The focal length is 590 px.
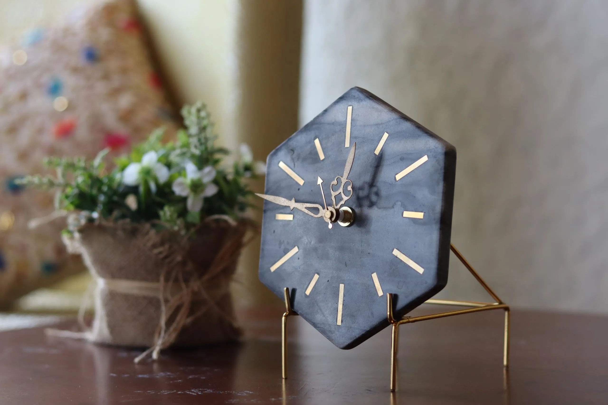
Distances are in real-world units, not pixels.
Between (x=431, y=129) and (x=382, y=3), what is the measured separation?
13.5 inches

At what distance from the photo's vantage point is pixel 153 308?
0.77 metres

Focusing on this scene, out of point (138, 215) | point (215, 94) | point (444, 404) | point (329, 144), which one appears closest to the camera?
point (444, 404)

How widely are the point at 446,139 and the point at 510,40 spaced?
264 mm

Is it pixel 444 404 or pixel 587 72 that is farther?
pixel 587 72

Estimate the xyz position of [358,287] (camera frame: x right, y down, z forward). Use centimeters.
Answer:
(5, 8, 58)

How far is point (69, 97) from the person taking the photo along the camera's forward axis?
4.59 feet

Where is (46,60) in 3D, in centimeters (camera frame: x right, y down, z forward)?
(-64, -35, 146)

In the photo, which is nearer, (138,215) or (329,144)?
(329,144)

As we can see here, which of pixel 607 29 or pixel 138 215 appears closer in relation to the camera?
pixel 138 215

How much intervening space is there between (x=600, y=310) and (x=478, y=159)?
0.41m

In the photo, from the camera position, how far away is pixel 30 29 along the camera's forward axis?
1.60 m

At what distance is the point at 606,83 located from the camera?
1213 mm

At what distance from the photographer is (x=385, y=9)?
1.46 meters

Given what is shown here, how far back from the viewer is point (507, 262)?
1.33m

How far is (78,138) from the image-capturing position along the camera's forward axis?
1338mm

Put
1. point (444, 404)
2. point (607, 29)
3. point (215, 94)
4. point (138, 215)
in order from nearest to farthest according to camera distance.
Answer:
point (444, 404)
point (138, 215)
point (607, 29)
point (215, 94)

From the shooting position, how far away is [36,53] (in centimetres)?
148

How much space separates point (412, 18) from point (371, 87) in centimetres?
19

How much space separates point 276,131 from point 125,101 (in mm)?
367

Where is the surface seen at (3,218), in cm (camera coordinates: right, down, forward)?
(-65, 3, 128)

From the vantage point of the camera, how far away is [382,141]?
1.91 feet

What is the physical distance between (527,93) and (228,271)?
2.70ft
